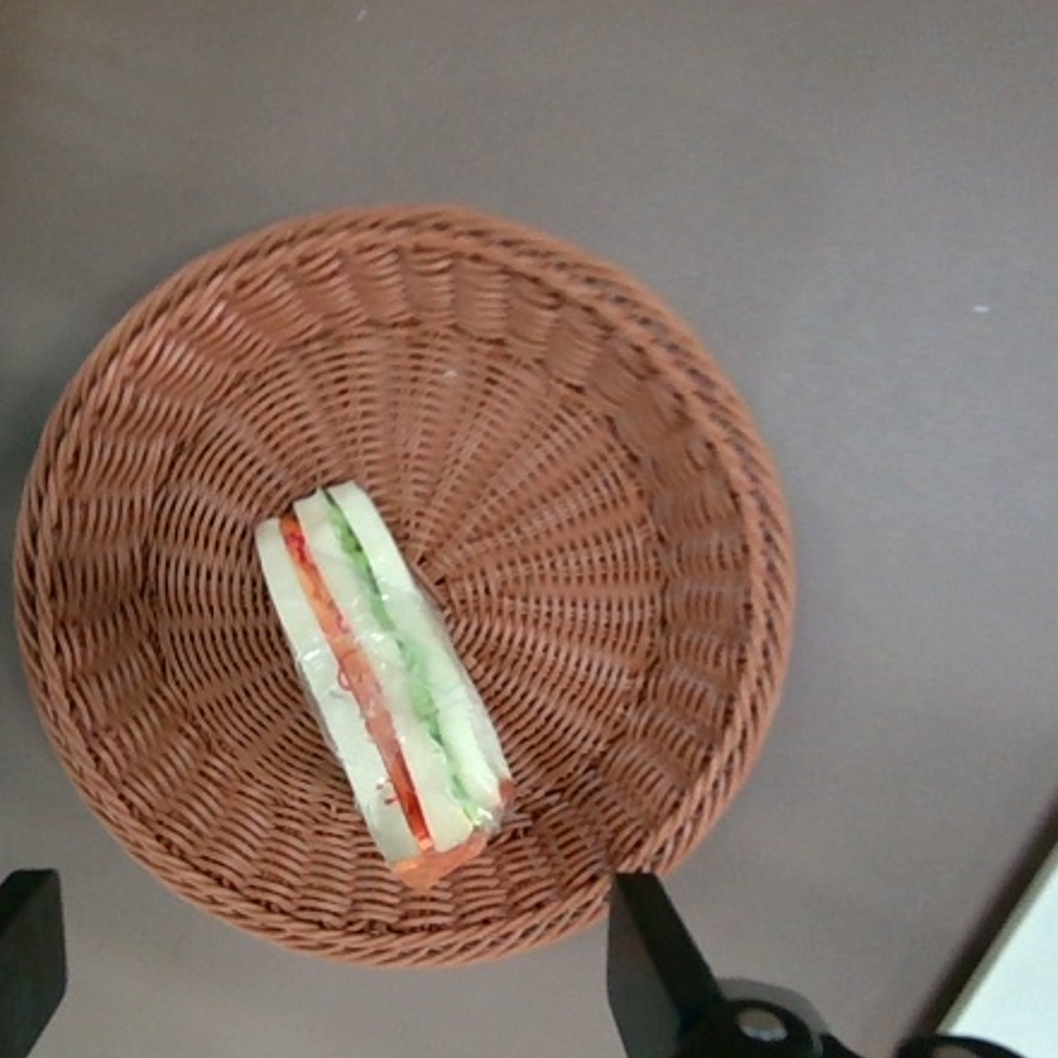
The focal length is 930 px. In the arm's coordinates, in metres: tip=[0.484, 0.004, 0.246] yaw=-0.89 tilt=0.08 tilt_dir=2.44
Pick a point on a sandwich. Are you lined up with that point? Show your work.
Sandwich: at (375, 677)
Where the gripper would land: (410, 657)
Error right in the image: about -0.012 m
Error up in the image: about -0.007 m
Image right, in the arm's axes = (cos(yaw), sin(yaw)) = (cos(-0.89), sin(-0.89)) = (0.629, -0.777)
Image up, in the arm's axes = (-sin(yaw), cos(yaw)) = (0.777, 0.629)
Move = error right * image right + error up * image up = -0.012 * (0.629, -0.777) + (-0.007) * (0.777, 0.629) = (-0.013, 0.005) m
Target = tip + move = (0.484, 0.004) + (-0.013, 0.005) = (0.471, 0.009) m
Distance to move = sqrt((-0.013)^2 + 0.005^2) = 0.014 m
Lined up (within 0.02 m)? 0.014 < 0.02, so yes
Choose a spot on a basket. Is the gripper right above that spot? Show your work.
Basket: at (646, 481)
Where the gripper would land: (410, 657)
Error right in the image: about 0.090 m
Error up in the image: about 0.054 m
Image right, in the arm's axes = (cos(yaw), sin(yaw)) = (cos(-0.89), sin(-0.89)) = (0.629, -0.777)
Image up, in the arm's axes = (-sin(yaw), cos(yaw)) = (0.777, 0.629)
Move = error right * image right + error up * image up = 0.090 * (0.629, -0.777) + 0.054 * (0.777, 0.629) = (0.099, -0.036) m
Target = tip + move = (0.484, 0.004) + (0.099, -0.036) = (0.583, -0.032) m
Distance to move = sqrt(0.099^2 + (-0.036)^2) = 0.105 m
Lined up (within 0.02 m)? 0.105 >= 0.02, so no
